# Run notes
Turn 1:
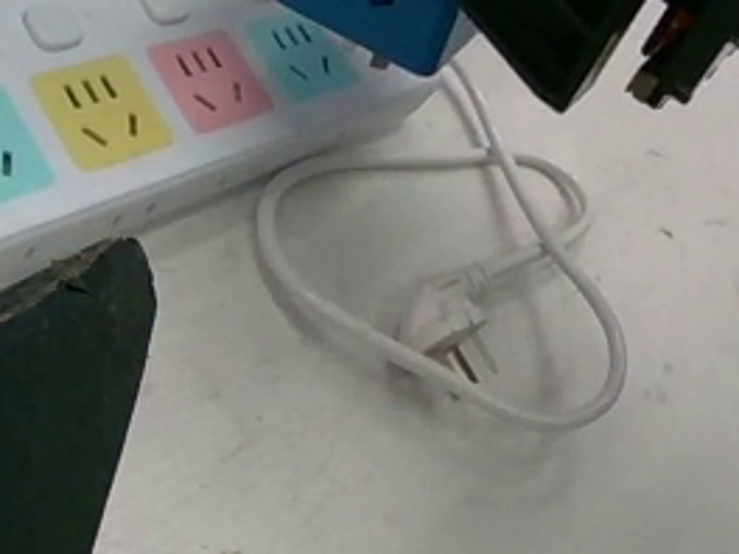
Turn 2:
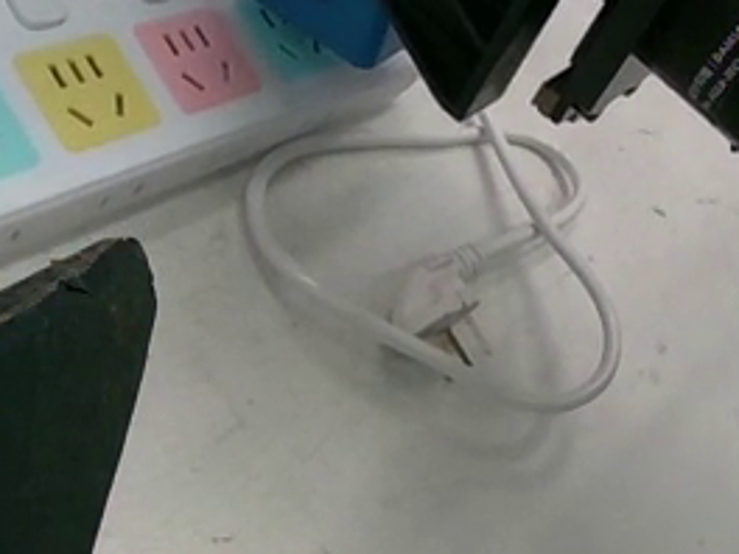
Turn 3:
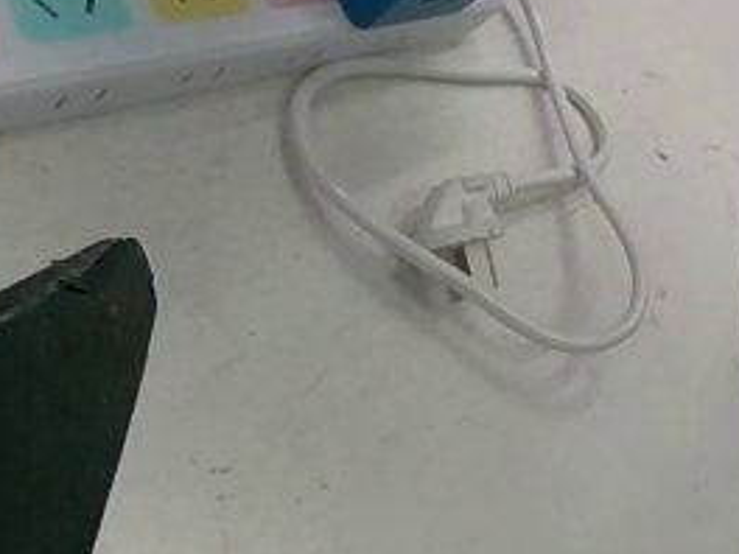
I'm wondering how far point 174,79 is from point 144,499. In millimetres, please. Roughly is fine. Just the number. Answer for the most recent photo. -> 122
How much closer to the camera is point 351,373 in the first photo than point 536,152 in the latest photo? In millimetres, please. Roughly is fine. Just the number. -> 66
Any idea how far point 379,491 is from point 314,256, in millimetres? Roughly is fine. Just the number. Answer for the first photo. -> 84
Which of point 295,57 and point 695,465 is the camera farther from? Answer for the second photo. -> point 695,465
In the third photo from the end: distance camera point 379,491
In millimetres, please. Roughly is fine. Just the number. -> 370
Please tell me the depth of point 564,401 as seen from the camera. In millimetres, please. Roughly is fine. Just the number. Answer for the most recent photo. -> 407
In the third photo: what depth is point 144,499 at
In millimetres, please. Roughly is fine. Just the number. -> 306
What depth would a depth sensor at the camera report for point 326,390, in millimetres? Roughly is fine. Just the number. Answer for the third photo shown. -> 350
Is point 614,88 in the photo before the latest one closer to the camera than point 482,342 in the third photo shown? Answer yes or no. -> Yes.
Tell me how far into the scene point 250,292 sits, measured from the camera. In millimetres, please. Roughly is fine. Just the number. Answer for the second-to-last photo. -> 368
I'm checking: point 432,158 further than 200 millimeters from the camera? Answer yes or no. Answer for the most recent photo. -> Yes.
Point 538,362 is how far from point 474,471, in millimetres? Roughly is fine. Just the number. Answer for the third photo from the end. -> 60
